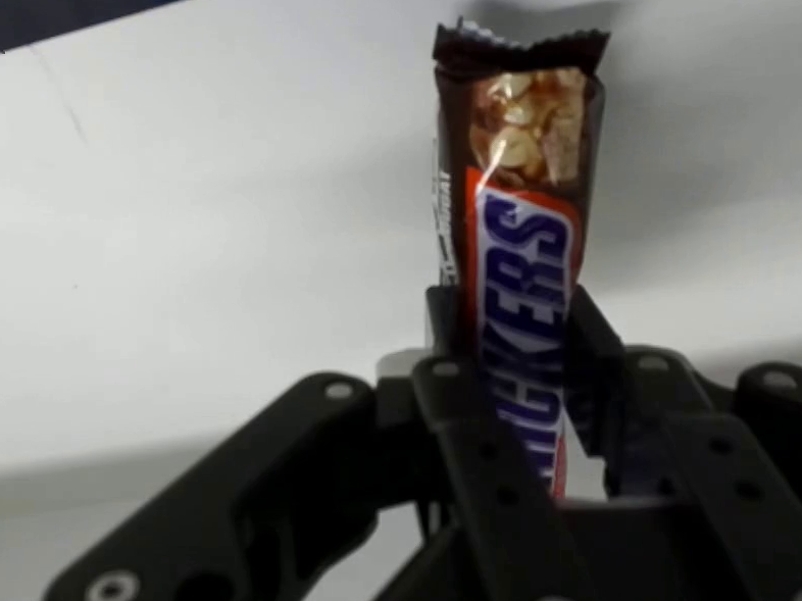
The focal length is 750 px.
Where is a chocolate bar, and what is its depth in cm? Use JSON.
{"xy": [521, 92], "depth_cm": 13.6}
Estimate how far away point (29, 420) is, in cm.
33.1
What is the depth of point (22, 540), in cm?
44.3
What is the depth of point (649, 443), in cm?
10.7
